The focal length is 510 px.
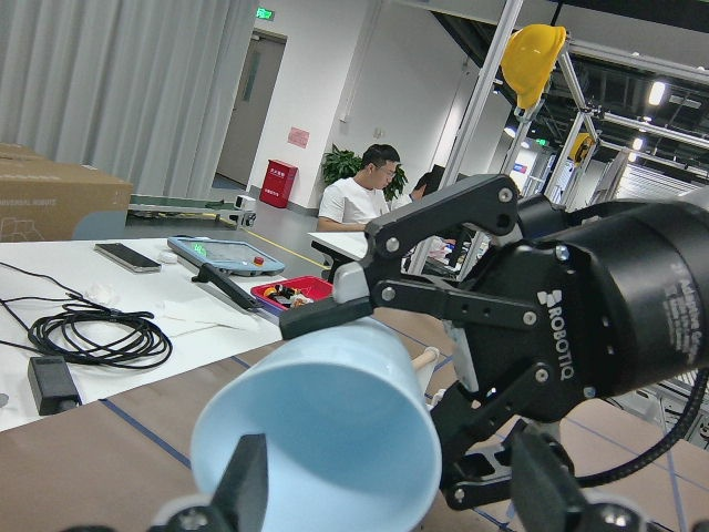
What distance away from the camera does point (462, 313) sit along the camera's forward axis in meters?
0.212

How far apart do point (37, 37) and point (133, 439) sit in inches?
133.61

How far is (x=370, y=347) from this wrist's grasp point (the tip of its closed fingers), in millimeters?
44

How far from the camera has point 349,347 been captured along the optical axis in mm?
187

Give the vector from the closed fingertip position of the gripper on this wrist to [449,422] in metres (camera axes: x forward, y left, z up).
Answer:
(0.069, -0.029, -0.011)

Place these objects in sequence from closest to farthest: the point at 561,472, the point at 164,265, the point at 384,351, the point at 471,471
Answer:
the point at 561,472 → the point at 384,351 → the point at 471,471 → the point at 164,265

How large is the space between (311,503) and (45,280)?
3.400ft

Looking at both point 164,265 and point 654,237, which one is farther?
point 164,265

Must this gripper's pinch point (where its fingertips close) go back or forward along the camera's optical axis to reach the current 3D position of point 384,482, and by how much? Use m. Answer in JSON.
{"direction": "forward", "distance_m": 0.048}

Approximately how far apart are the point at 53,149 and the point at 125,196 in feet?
2.629

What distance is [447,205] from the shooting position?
207 mm

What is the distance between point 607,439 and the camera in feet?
3.370

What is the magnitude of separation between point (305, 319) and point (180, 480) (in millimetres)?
437

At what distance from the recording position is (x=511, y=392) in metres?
0.220

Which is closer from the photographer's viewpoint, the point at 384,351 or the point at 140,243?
the point at 384,351

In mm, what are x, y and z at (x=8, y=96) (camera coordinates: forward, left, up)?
(3059, 2088, 1025)

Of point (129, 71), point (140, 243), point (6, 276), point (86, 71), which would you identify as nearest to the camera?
point (6, 276)

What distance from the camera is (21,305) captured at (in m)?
0.919

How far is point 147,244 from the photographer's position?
4.687 feet

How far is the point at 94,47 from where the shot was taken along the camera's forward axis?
338.0cm

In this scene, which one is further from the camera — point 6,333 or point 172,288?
point 172,288

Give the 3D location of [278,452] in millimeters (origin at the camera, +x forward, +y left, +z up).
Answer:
(212, 32, -76)

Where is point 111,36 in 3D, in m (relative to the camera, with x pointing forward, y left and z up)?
(3.442, 1.652, 1.560)

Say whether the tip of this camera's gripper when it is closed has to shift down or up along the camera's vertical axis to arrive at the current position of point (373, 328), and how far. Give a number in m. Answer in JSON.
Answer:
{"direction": "up", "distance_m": 0.032}

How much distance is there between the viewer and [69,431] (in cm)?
56.1

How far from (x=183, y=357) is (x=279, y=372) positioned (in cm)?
78.9

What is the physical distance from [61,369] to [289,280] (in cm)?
75.5
